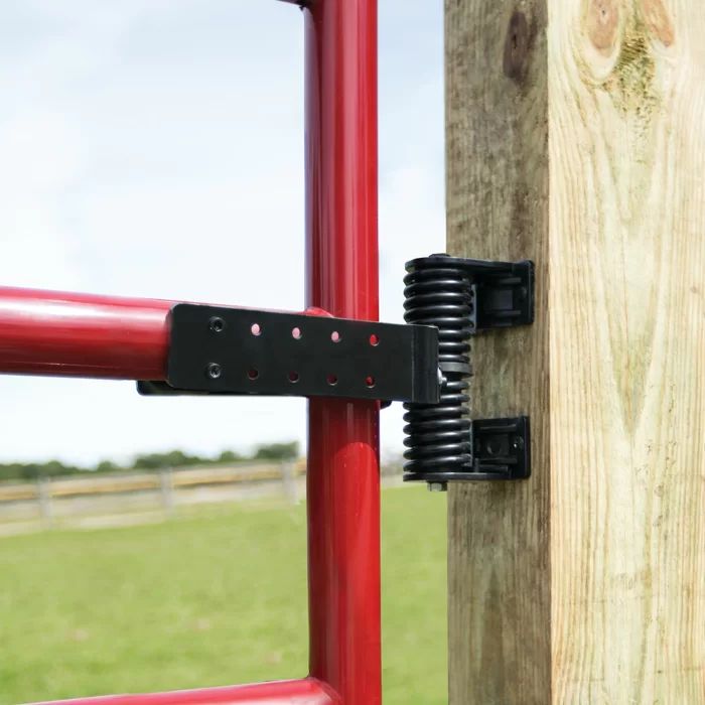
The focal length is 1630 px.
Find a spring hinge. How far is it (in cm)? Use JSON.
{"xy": [456, 323], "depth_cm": 116.0}
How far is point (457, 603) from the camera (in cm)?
123.2
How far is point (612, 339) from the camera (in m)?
1.180
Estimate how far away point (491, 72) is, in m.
1.225
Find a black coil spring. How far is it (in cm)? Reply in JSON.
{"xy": [454, 331], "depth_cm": 115.7}
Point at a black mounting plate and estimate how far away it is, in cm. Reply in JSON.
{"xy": [298, 355], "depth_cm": 104.3}
